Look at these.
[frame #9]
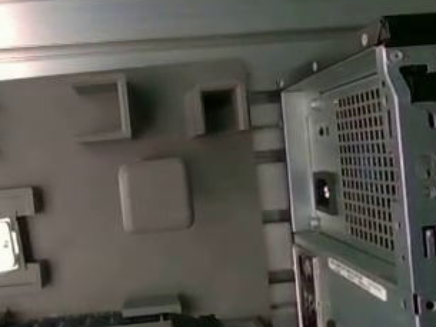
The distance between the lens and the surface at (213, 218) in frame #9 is 37.2 cm.
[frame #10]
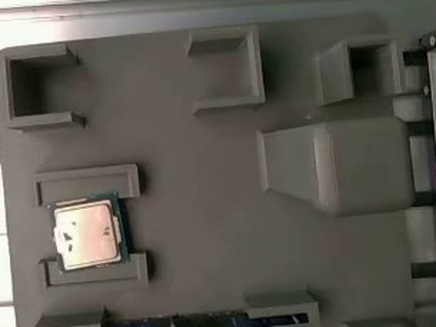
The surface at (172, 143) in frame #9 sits 36.8 cm from the camera.
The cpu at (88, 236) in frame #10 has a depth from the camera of 29.4 cm.
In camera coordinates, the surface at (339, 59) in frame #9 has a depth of 25.9 cm.
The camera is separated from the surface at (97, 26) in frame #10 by 31.0 cm.
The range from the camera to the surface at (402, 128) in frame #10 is 17.9 cm.
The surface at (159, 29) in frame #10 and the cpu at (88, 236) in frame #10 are 12.1 cm apart.
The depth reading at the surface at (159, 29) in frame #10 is 31.3 cm.
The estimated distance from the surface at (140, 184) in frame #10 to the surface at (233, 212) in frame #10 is 5.3 cm.
